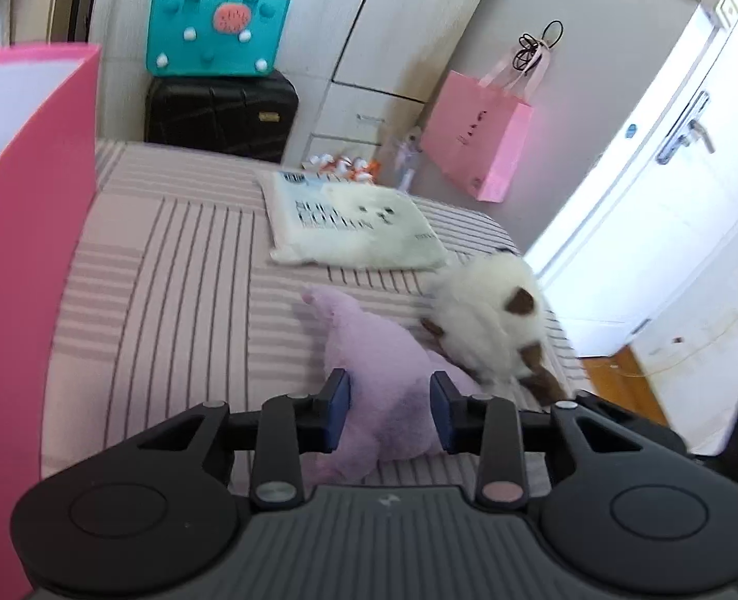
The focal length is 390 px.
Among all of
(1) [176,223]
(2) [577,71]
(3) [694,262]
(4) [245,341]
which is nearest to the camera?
(4) [245,341]

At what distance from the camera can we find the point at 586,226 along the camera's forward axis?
2.546 ft

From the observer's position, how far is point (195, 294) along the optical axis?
0.211 metres

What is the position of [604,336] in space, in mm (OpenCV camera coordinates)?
(906, 144, 1288)

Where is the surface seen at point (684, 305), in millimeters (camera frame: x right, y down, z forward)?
(1273, 33, 1176)

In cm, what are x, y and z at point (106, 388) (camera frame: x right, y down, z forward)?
(-12.9, 4.4, 15.4)

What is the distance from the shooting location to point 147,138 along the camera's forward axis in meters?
0.694

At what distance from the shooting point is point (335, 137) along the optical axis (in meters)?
1.136

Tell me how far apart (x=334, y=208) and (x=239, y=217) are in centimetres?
7.0

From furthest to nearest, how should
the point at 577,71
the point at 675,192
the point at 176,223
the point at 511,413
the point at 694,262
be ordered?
the point at 694,262, the point at 675,192, the point at 577,71, the point at 176,223, the point at 511,413

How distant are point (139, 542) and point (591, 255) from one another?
1025mm

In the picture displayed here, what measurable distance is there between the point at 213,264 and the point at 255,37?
0.689 m

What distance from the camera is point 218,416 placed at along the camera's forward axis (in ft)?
0.301

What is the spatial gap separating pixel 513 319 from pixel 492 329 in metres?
0.014

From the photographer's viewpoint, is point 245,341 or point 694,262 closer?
point 245,341

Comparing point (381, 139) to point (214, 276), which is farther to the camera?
point (381, 139)

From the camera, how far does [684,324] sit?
1.175 m

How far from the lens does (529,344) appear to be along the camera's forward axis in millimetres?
217

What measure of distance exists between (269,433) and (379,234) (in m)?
0.213

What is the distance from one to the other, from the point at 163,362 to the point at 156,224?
108 millimetres

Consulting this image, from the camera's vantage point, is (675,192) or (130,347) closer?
(130,347)

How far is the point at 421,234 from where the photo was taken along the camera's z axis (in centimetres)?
30.3

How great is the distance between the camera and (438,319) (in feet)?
0.789
